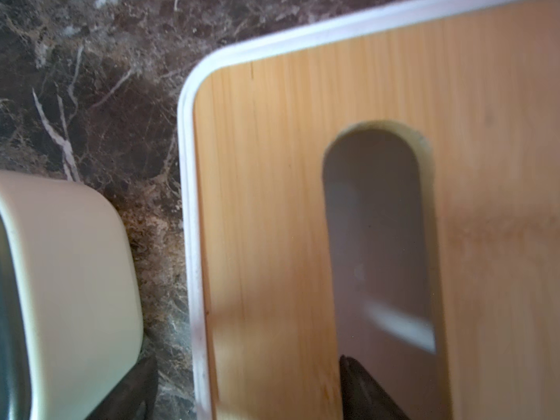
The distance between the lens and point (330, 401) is 79 mm.
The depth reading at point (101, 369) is 103 mm.
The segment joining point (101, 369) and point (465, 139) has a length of 154 mm.
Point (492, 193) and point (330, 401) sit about 71 mm from each other.
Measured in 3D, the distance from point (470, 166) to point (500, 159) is 7 mm.
